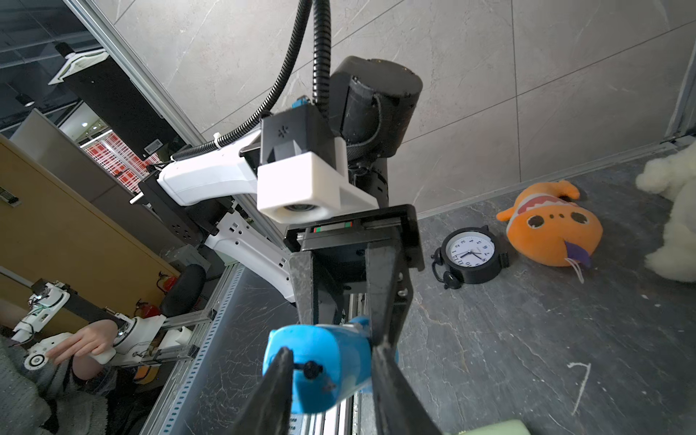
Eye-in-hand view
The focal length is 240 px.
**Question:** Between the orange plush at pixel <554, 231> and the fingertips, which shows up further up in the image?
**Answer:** The orange plush at pixel <554, 231>

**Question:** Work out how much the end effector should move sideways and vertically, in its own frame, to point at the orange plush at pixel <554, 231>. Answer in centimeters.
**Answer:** Right 33.7 cm / down 9.8 cm

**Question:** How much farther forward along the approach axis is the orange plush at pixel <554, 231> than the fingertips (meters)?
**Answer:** 0.268 m

